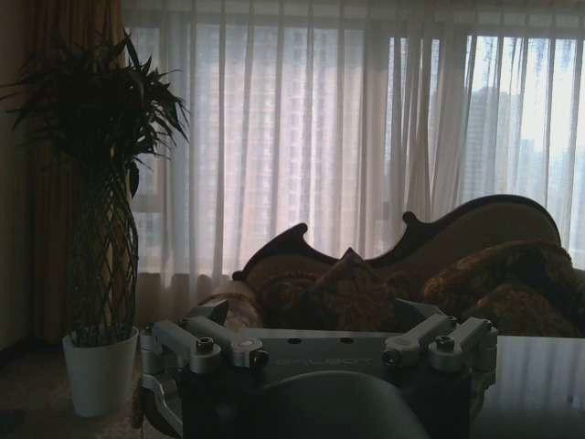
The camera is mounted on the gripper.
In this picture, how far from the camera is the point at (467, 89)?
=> 243.5 centimeters
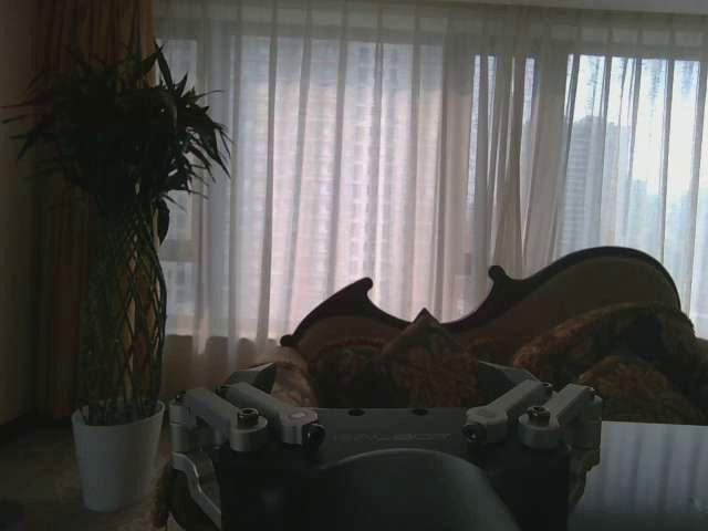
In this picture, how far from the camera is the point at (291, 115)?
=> 238.9 centimeters
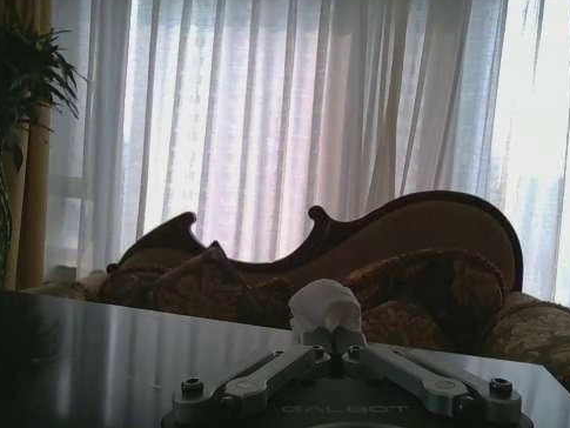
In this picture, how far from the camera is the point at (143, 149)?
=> 267.7 centimeters
